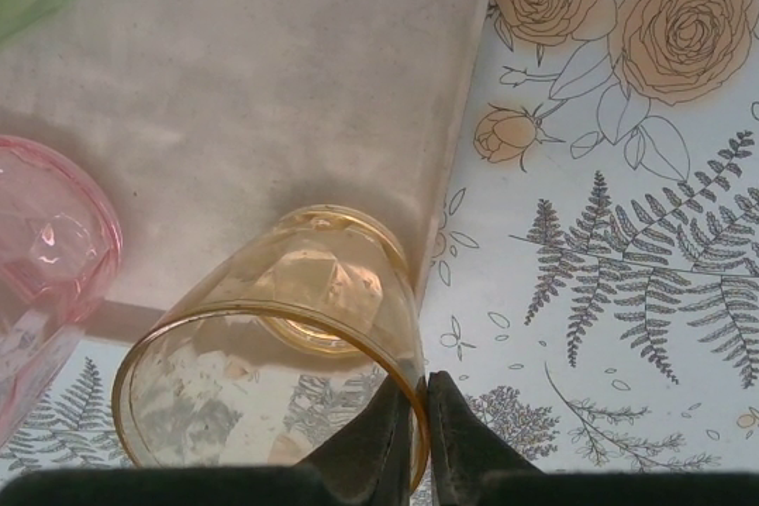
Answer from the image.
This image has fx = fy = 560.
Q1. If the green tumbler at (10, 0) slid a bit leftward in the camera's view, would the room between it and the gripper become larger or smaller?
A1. larger

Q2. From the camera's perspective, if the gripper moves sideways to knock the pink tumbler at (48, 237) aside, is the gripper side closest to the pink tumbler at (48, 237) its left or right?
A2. left

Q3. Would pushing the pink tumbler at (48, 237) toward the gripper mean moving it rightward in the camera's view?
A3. yes

